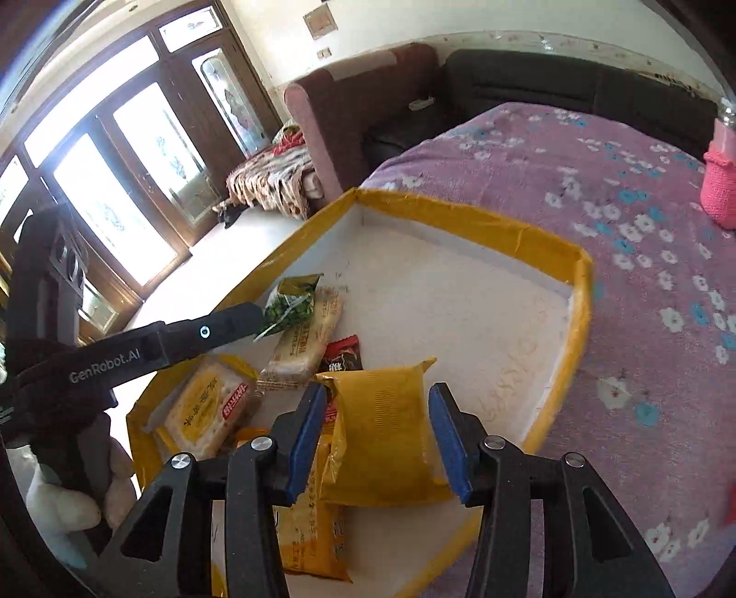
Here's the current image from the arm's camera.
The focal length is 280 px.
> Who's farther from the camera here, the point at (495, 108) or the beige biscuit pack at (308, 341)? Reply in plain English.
the point at (495, 108)
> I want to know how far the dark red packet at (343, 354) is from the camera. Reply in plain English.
Its depth is about 18.3 cm.
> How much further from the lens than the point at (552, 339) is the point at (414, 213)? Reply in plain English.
I'd say 7.8 cm.
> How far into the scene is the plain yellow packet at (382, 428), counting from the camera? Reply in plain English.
12.1 cm from the camera.
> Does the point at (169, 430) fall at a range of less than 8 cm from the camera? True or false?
False.
